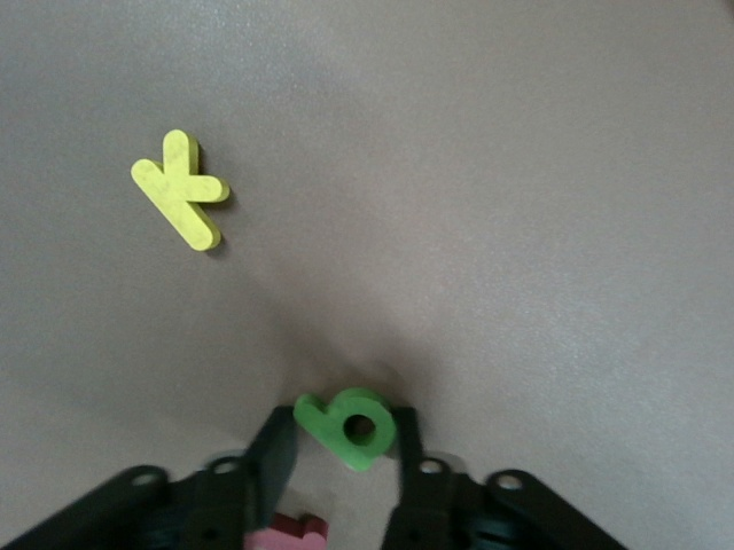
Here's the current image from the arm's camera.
Which vertical way does the arm shift, in its camera's picture, to aim straight at the green letter at (x=350, y=427)? Up
Does the red-pink letter at (x=291, y=534) lie left or right of the jaws? Left
How much up-down offset separates the red-pink letter at (x=291, y=534) from the TCP's approach line in the tool frame? Down 1.0 in
